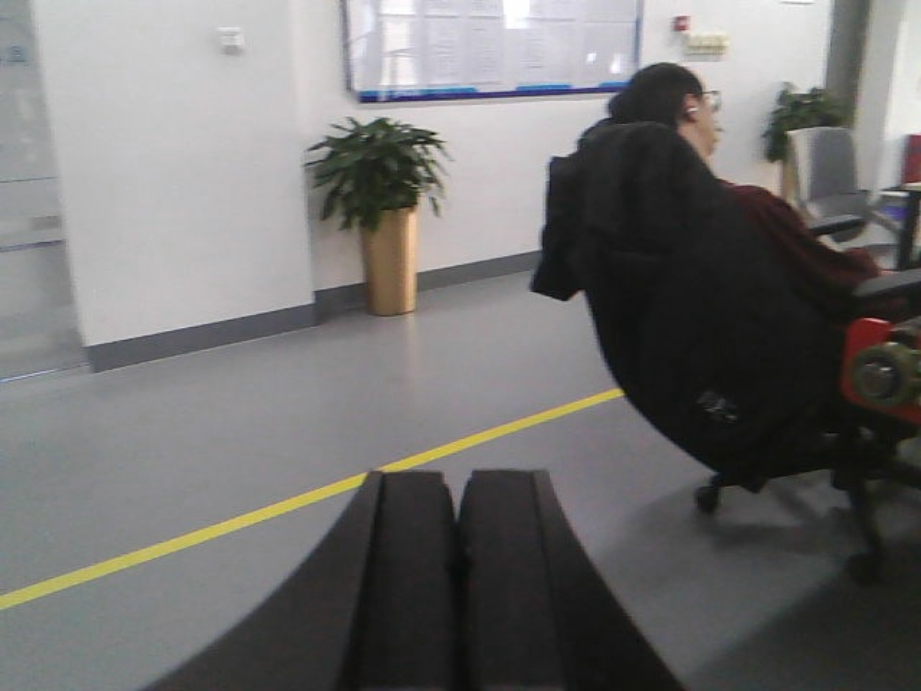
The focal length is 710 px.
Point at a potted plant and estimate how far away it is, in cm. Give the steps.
Location: (379, 166)
Edge pixels: (366, 281), (380, 118)
Size in the image = √((380 − 366)² + (281 − 118)²) = 164 px
Real size ≈ 79.8 cm
Distance from the camera = focal length × real size / size in the image = 710 × 79.8 / 164 = 345.5 cm
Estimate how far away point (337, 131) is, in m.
3.507
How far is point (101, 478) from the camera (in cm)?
203.7
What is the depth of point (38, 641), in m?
1.421
